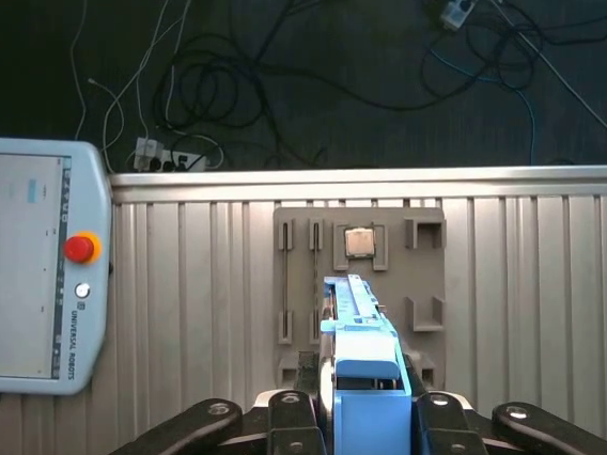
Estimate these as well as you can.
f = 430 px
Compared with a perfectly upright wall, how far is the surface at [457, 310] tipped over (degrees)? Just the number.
90
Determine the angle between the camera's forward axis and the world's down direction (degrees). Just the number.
3
